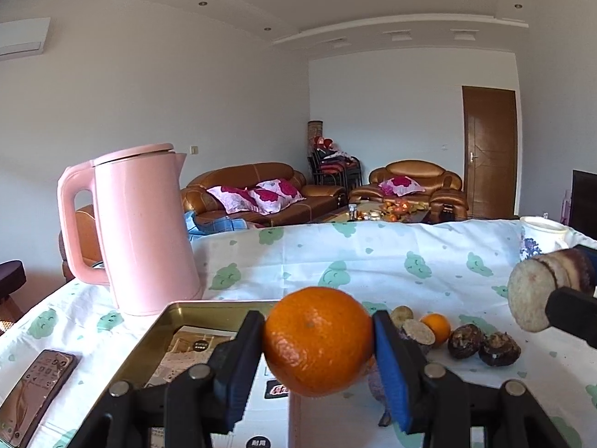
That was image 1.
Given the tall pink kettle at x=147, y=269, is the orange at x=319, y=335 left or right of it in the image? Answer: right
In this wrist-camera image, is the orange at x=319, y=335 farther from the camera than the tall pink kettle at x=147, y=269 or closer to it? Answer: closer
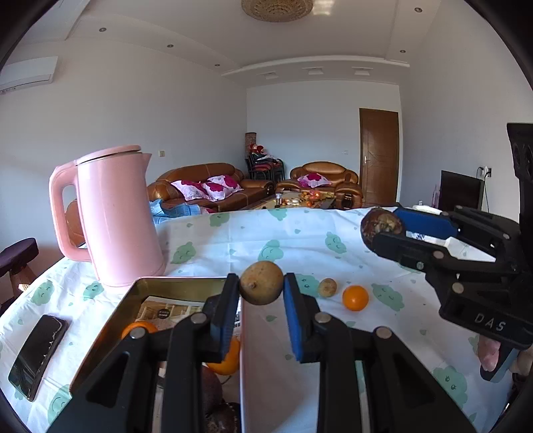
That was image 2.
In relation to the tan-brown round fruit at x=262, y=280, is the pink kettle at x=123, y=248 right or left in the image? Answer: left
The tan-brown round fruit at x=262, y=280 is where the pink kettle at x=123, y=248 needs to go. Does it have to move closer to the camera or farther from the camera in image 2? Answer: closer
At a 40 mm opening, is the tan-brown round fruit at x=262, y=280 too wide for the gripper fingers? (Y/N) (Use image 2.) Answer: N
